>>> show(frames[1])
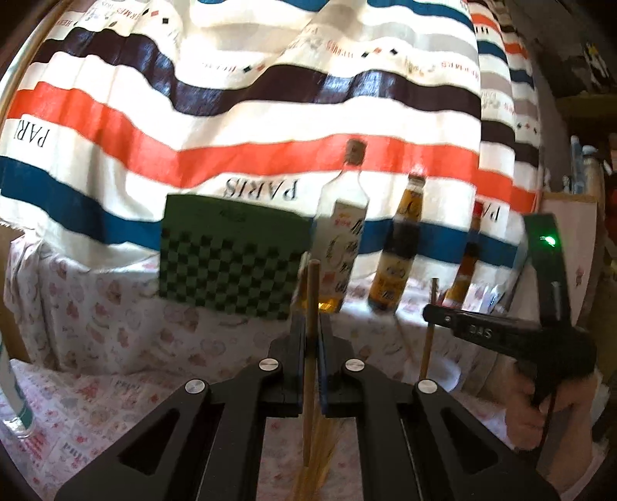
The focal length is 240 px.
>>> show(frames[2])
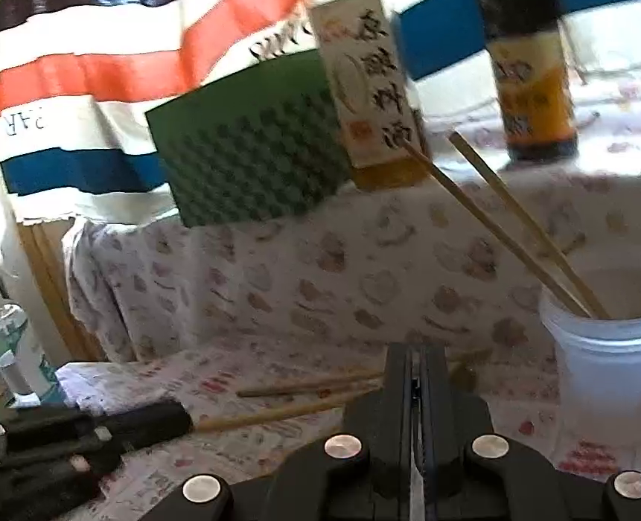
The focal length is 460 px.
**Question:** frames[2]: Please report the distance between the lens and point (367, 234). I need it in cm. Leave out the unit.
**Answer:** 37.8

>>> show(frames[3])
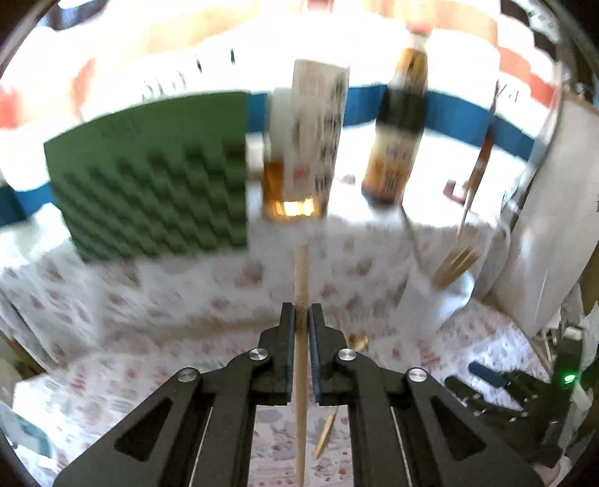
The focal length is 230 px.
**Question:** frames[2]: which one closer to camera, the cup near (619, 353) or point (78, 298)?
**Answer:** cup near (619, 353)

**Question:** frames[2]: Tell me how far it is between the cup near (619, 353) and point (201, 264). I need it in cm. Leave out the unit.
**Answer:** 43.8

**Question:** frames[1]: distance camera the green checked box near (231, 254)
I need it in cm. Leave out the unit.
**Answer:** 26.3

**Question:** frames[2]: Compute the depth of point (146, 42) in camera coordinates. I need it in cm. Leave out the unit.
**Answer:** 50.5

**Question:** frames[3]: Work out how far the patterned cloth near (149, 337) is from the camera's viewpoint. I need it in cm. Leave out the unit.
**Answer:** 25.1

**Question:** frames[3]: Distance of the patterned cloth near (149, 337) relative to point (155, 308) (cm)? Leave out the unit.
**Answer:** 7.4

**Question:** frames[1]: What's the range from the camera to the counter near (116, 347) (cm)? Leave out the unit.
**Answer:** 27.1

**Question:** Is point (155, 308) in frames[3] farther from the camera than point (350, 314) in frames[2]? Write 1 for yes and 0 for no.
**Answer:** 0

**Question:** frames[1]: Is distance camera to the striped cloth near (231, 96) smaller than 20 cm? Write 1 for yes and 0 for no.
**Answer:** 0

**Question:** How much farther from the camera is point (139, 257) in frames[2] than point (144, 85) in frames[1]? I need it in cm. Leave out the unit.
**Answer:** 38.8

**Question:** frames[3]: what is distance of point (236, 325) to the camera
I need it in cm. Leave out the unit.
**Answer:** 28.0

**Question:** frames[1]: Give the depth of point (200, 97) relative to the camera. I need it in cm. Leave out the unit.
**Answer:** 30.3

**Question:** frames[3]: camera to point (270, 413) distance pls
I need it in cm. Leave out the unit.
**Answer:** 20.3

